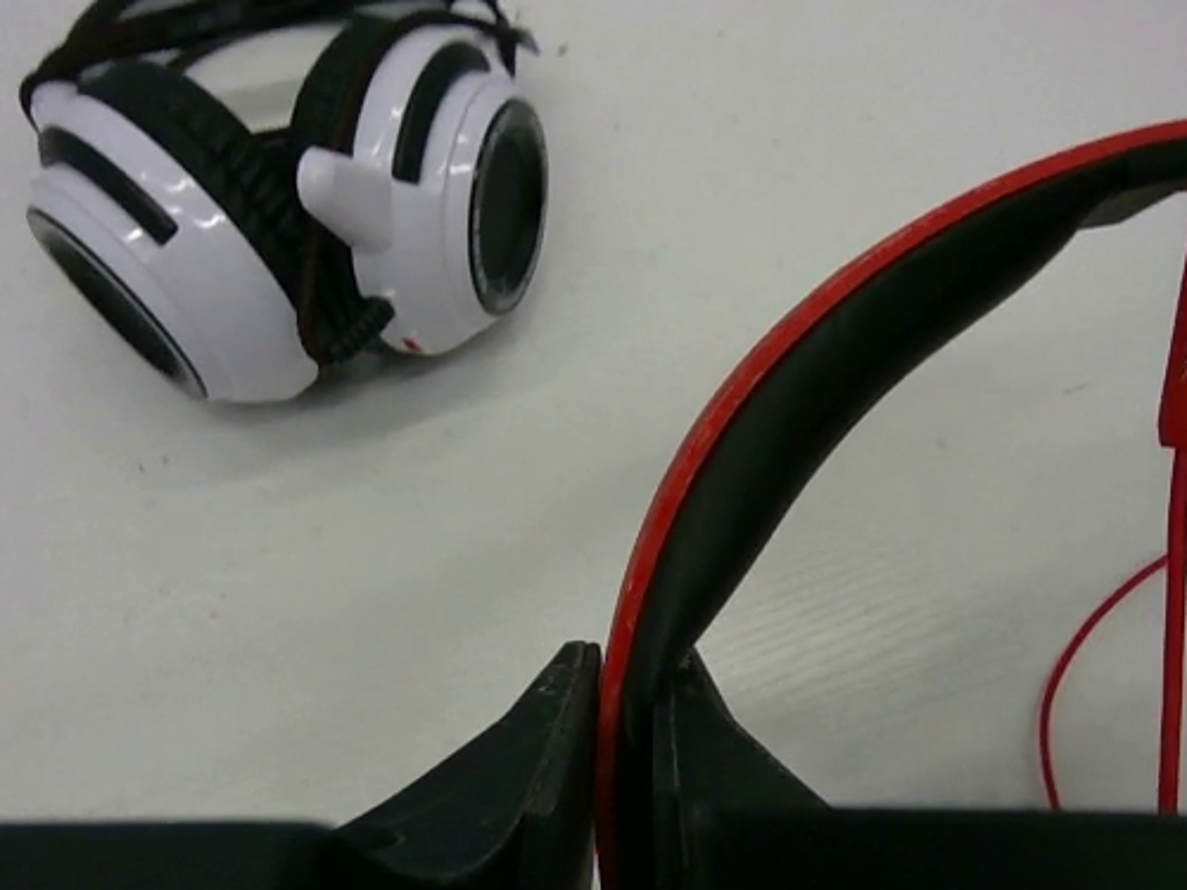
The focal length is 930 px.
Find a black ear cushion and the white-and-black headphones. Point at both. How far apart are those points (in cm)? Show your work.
Black ear cushion: at (191, 124), depth ≈ 23.9 cm
White-and-black headphones: at (248, 255), depth ≈ 24.3 cm
Offset across the image ≈ 3.5 cm
Depth offset = 24.3 - 23.9 = 0.4 cm
Distance = √(offset across the image² + depth offset²) = √(3.5² + 0.4²) = 3.5 cm
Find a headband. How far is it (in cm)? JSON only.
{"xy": [898, 302], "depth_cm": 12.0}
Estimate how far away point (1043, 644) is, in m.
0.314
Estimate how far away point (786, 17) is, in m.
0.409
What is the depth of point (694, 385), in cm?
33.6
